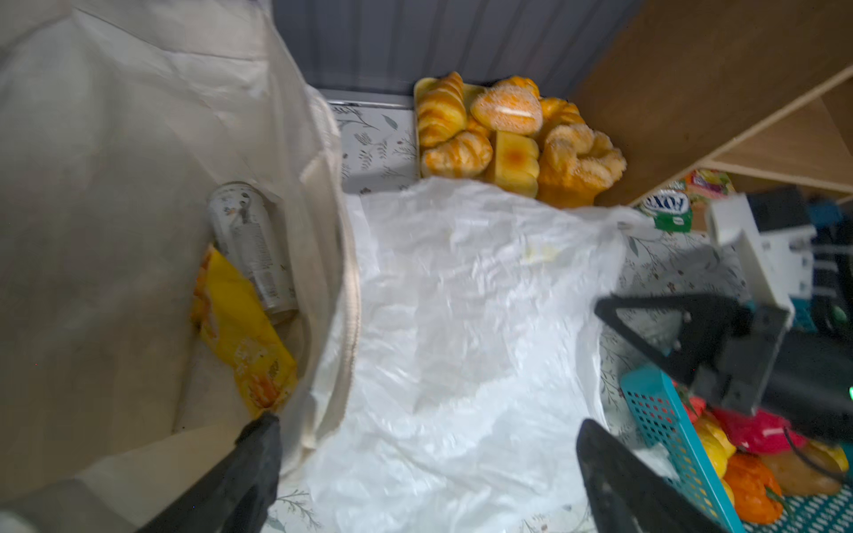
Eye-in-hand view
From the camera's view, if a tape measure were pulled out from the silver drink can at pixel (251, 248) to reach the gripper, which way would it extend, right or left?
Right

In a top-to-bottom list of what's in the photo, would the silver drink can at pixel (251, 248) be placed after the yellow snack packet at pixel (239, 336)?
No

For the yellow snack packet at pixel (239, 336) to be kept by the crop, which half of the frame should be trimmed off, right or left?
Right

If fog creeps into the image from the bottom edge, which of the yellow snack packet at pixel (239, 336) or the silver drink can at pixel (251, 248) is swallowed first?
The yellow snack packet

